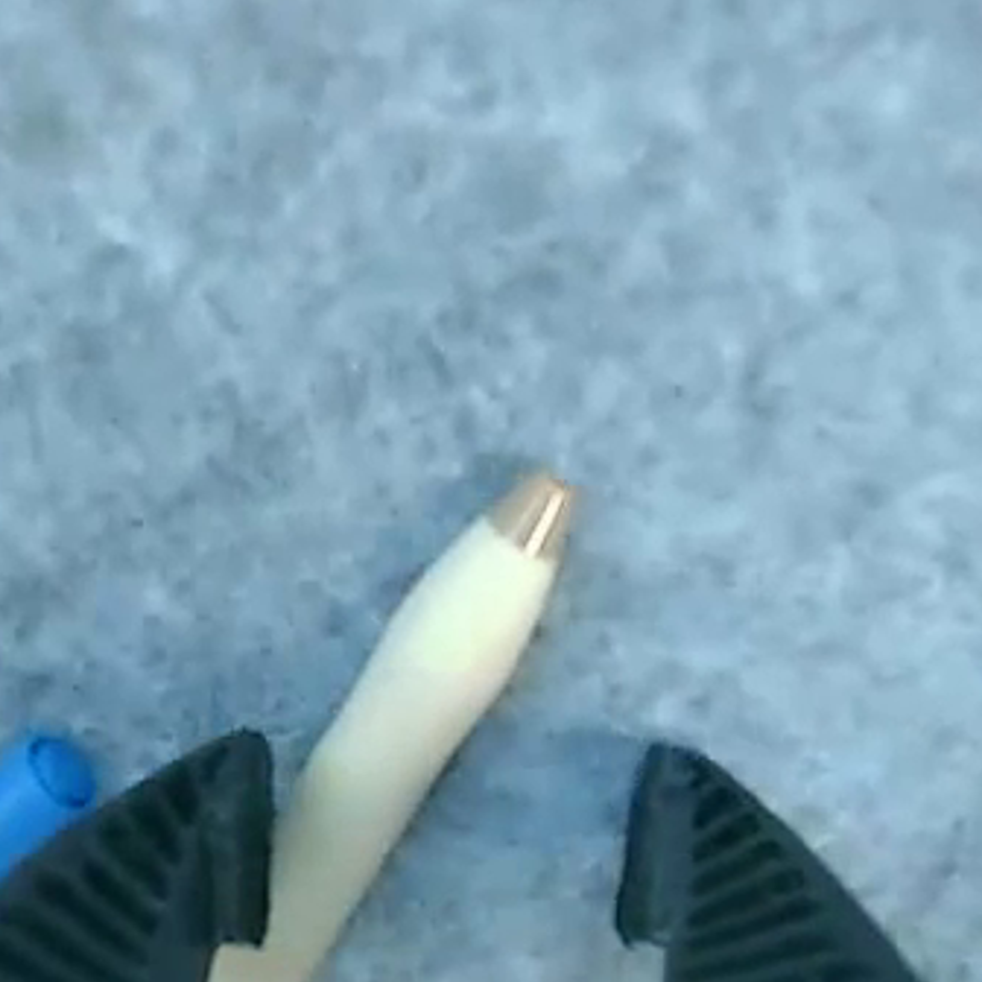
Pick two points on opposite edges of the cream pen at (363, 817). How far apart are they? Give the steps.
Real size: about 1.1 cm
Endpoints: (301, 775), (398, 840)
Size in pixels = sqrt((398 - 301)^2 + (840 - 775)^2) = 117 px
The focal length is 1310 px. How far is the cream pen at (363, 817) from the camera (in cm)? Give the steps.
Distance from the camera = focal length * real size / size in pixels = 1310 * 1.1 / 117 = 12.3 cm
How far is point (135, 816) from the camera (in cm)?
10.6
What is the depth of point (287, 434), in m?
0.115
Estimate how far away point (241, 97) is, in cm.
10.6
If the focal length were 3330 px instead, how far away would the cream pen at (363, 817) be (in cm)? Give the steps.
Distance from the camera = focal length * real size / size in pixels = 3330 * 1.1 / 117 = 31.3 cm
